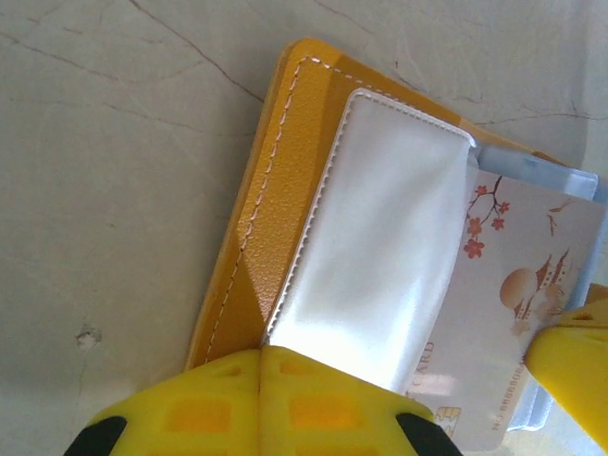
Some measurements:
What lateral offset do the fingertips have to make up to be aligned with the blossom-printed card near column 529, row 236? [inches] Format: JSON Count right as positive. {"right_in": 3.0}
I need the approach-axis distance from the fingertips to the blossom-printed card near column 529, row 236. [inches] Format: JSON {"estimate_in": 1.4}
